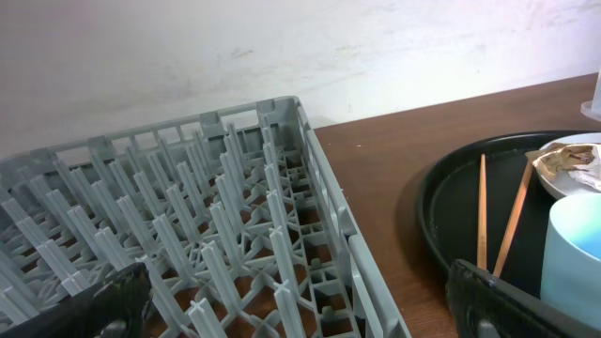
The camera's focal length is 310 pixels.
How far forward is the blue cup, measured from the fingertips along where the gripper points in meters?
Roughly 0.072 m.

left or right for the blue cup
Right!

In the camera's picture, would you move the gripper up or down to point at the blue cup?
It has to go down to point at the blue cup.

